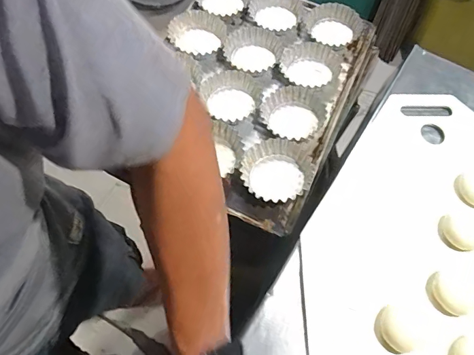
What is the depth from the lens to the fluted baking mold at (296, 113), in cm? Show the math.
Opposite edges: (259, 112), (326, 112)
Physical size across the view ≈ 10.4 cm
Size in pixels = 326 - 259 = 67 px
Focal length ≈ 390 px
Depth = focal length × physical size / size in pixels = 390 × 10.4 / 67 = 60.5 cm
